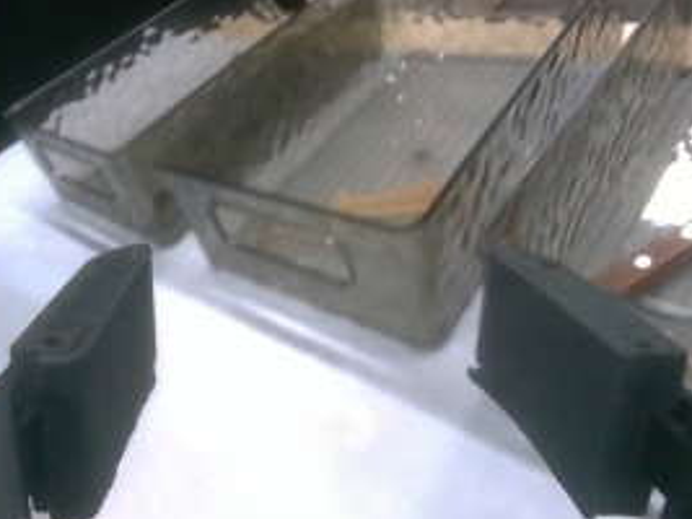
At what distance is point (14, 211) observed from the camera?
42.4 cm

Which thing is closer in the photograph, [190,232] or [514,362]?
[514,362]

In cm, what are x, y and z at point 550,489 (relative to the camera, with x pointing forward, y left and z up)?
(21.0, -7.0, -8.0)

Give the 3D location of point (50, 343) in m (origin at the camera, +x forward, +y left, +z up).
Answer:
(0.065, 0.036, -0.010)

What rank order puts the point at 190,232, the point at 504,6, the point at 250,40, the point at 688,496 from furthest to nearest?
the point at 250,40 > the point at 504,6 > the point at 190,232 > the point at 688,496

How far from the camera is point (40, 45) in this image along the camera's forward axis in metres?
0.888

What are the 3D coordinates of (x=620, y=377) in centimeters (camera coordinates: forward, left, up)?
(7.4, -3.3, -1.4)

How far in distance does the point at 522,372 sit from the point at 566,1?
1.163ft

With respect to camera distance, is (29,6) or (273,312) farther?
(29,6)

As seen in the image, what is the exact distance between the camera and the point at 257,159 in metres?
0.343

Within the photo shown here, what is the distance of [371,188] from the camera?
347 millimetres

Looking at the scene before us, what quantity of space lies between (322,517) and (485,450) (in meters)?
0.067

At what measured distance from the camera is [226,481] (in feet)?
0.765

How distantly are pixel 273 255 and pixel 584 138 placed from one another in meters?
0.145

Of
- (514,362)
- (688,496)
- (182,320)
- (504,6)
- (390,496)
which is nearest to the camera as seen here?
(688,496)

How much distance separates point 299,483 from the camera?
0.746ft

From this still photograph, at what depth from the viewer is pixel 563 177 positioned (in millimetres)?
241

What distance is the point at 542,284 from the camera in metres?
0.090

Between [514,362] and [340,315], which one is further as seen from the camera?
[340,315]

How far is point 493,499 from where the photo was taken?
21.1 cm

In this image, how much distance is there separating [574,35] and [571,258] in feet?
0.363

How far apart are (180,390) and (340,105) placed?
0.230 meters

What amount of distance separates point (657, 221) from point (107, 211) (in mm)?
322
